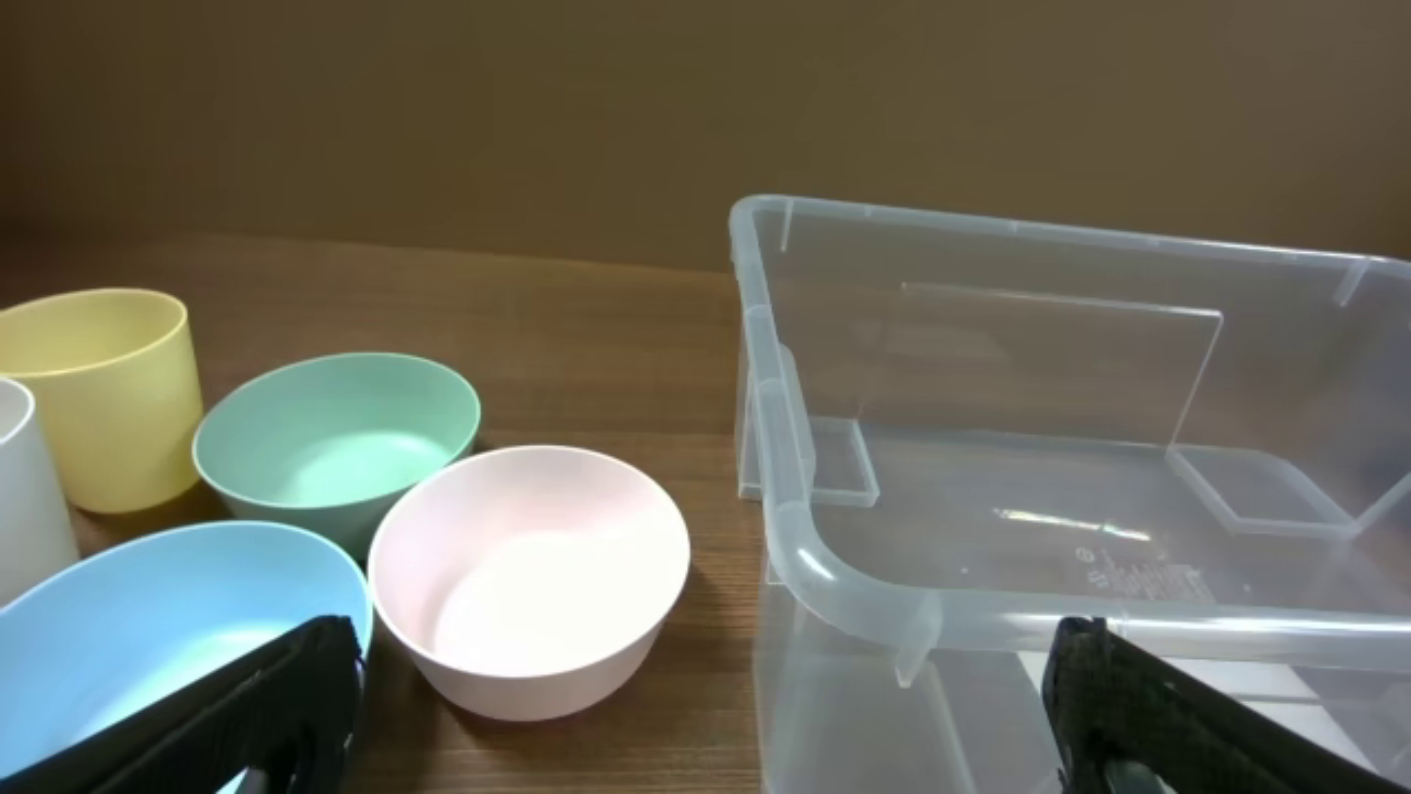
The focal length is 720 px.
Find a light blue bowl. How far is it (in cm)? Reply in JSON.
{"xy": [192, 594], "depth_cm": 26.4}
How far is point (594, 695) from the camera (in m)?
0.243
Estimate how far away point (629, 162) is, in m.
0.569
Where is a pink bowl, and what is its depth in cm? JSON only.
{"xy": [532, 550], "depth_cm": 32.2}
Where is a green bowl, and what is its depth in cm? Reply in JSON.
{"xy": [349, 422], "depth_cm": 37.6}
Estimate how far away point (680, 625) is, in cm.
30.2
